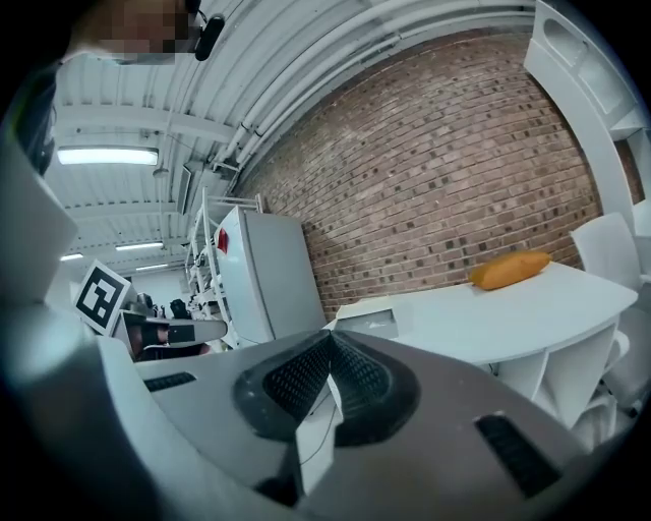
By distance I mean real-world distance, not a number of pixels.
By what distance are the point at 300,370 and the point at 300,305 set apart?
1.06m

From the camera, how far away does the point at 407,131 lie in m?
0.76

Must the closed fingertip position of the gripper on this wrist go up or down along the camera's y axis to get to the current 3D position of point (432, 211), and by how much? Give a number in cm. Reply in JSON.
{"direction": "up", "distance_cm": 32.2}

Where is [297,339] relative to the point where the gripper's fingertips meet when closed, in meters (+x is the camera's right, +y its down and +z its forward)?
(-0.012, -0.001, -0.016)

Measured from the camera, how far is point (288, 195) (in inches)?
57.14

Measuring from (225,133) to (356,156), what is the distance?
1.67m

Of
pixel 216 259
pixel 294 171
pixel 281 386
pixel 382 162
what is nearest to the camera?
pixel 281 386

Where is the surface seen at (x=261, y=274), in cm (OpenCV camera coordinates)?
(-39.5, 10.0, 89.4)

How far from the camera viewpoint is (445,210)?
28.58 inches

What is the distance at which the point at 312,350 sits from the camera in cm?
8.4

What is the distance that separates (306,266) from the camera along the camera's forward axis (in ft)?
4.06

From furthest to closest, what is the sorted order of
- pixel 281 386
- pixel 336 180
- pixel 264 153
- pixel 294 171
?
pixel 264 153, pixel 294 171, pixel 336 180, pixel 281 386

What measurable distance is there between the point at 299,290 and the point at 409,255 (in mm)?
783

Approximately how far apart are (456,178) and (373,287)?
85.6 cm

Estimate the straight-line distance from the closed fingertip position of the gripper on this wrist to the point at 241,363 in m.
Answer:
0.06

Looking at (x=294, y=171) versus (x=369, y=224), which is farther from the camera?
(x=294, y=171)

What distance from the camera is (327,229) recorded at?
1221 mm

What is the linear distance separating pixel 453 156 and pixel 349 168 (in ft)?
2.27

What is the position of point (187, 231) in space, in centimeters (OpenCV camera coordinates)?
(-379.5, -71.9, 333.3)

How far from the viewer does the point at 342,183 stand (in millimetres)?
1090

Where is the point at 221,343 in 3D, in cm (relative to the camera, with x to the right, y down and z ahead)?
(-146.1, 118.7, 172.8)

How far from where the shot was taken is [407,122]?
2.447 ft

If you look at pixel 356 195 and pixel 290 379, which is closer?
pixel 290 379

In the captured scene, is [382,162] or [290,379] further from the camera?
[382,162]

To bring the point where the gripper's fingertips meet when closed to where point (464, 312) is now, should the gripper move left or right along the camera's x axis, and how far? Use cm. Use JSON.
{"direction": "right", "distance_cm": 51.7}

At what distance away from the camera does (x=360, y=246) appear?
3.495ft

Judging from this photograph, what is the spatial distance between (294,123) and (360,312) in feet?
6.16
